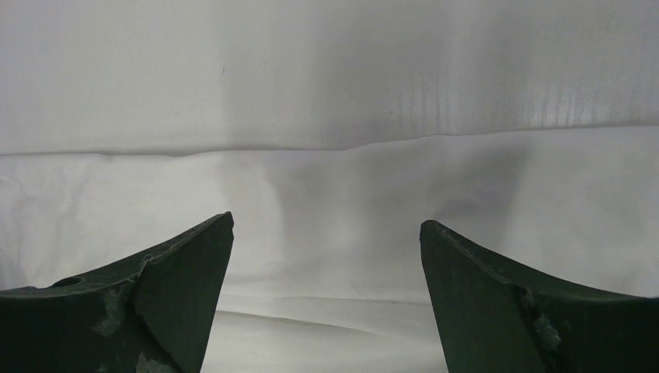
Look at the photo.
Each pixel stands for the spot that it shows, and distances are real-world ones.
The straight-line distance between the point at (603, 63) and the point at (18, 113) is 384 mm.
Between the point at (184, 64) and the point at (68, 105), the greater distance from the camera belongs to the point at (68, 105).
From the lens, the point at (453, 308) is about 109 mm away.
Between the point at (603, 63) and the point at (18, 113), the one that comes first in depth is the point at (603, 63).
